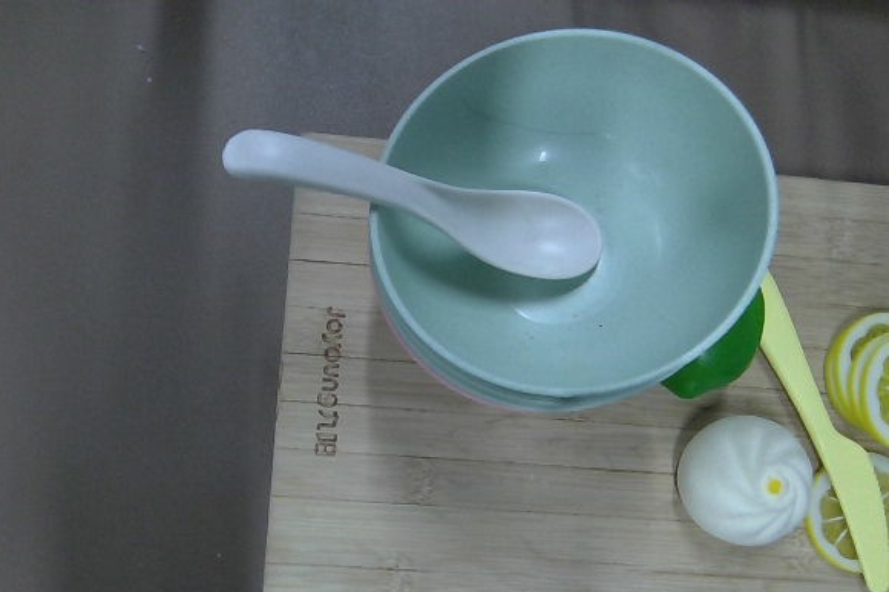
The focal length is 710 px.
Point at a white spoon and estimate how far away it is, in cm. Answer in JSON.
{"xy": [414, 194], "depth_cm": 25.6}
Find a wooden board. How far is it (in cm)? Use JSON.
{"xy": [521, 522], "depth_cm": 34.1}
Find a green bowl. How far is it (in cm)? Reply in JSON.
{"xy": [675, 200], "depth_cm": 27.4}
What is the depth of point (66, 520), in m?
0.34
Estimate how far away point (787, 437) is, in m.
0.33
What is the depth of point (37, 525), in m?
0.33
